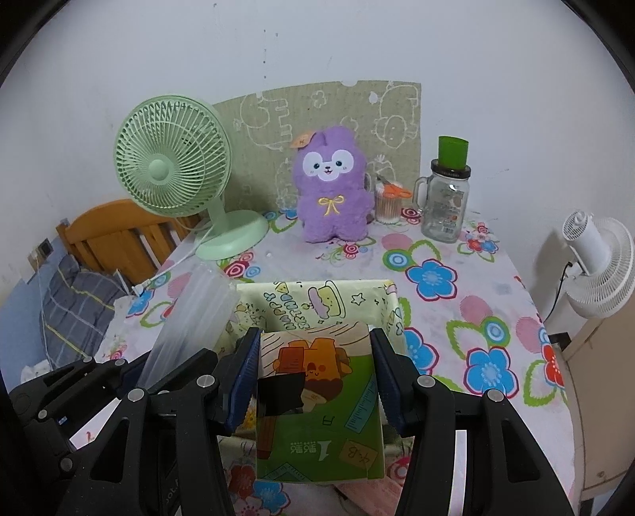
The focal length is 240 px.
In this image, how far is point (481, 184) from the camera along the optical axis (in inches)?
17.41

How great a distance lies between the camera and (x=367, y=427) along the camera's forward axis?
0.261 ft

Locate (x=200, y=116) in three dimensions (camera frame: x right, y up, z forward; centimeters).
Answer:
(-15.9, 21.5, 26.2)

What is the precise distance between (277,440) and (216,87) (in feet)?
1.920

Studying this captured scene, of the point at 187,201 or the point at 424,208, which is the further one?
the point at 424,208

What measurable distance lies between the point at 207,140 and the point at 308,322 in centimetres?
28.2

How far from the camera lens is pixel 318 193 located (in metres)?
0.407

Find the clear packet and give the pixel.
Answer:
(190, 318)

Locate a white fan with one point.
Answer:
(595,262)

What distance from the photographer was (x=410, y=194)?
390mm

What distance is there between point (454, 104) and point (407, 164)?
0.176 meters

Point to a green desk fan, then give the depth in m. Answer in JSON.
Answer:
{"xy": [174, 174], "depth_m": 0.298}

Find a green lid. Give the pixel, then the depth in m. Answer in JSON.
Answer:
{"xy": [453, 153], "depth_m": 0.309}

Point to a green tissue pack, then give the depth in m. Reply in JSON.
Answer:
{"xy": [318, 401], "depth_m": 0.087}

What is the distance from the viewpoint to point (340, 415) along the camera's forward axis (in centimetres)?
8.3

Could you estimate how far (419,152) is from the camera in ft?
1.419

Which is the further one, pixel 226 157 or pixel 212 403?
pixel 226 157

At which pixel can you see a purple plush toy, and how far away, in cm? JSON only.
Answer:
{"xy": [331, 190], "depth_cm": 40.0}

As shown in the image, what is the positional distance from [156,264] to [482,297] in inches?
36.35

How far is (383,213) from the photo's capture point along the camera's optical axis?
46.1cm

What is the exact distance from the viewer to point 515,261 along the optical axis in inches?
21.66

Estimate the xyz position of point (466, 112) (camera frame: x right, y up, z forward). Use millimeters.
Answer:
(308, 325, 348)

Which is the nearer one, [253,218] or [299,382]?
[299,382]
